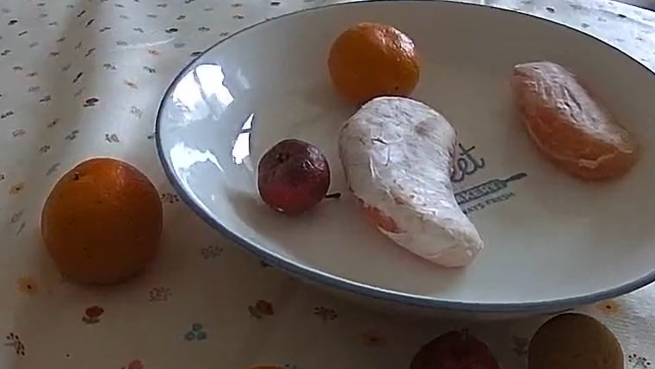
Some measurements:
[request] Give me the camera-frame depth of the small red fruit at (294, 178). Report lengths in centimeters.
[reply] 21.9 centimeters
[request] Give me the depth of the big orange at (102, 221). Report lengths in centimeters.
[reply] 20.3 centimeters
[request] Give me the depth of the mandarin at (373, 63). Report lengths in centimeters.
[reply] 26.6 centimeters
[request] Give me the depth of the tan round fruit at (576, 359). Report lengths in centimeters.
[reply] 15.8 centimeters
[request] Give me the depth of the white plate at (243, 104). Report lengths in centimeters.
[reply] 26.8 centimeters
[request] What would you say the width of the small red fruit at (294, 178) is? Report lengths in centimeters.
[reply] 2.5 centimeters
